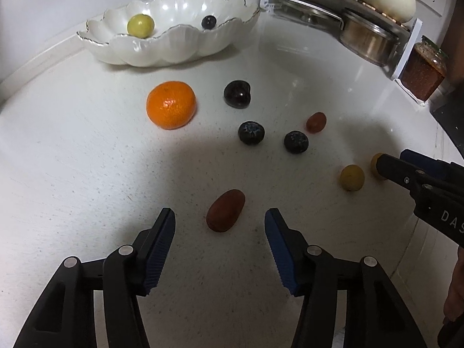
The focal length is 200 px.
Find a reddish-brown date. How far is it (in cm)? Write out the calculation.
Location: (226, 210)
Endpoints: (212, 230), (239, 190)
Apparent size = sqrt((239 - 212)^2 + (230 - 190)^2) = 48 px
Actual size ≈ 3.2 cm
Depth = focal length * actual size / apparent size = 200 * 3.2 / 48 = 13.3 cm
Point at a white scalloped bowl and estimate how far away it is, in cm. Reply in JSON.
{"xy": [163, 47], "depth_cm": 18.3}
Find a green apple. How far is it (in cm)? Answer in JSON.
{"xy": [139, 25], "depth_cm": 25.9}
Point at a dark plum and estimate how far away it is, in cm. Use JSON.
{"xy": [208, 21], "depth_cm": 29.1}
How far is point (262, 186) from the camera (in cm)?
14.9
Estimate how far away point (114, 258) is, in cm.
6.5
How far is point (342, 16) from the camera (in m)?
0.315
